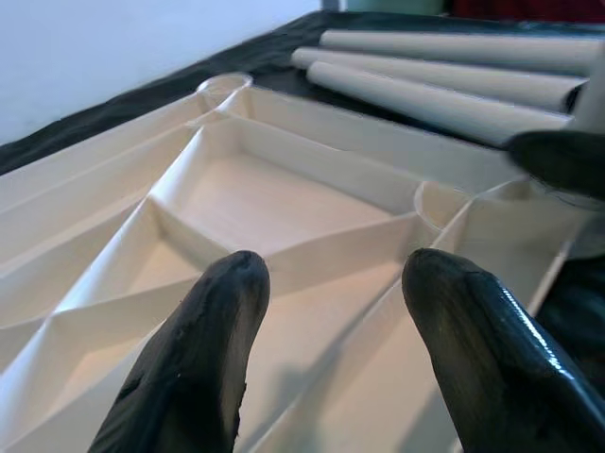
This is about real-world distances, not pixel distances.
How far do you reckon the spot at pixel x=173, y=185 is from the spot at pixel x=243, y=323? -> About 207 millimeters.
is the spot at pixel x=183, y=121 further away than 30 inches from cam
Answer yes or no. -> No.
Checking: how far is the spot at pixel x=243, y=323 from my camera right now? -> About 81 millimeters.
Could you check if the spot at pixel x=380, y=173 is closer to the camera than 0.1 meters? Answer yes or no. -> No.
